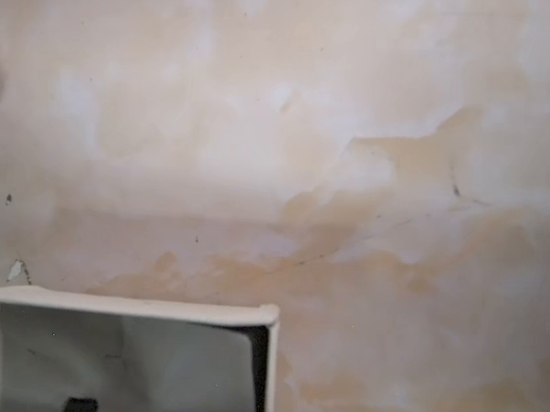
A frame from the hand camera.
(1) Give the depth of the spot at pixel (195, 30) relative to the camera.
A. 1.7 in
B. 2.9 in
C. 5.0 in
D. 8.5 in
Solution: C
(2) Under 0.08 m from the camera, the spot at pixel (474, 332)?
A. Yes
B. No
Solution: B
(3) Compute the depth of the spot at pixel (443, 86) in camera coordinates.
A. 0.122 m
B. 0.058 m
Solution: A
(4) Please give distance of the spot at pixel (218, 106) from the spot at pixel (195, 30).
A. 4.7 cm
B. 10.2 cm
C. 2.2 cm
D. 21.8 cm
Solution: C
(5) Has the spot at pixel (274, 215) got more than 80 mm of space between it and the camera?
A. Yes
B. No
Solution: A
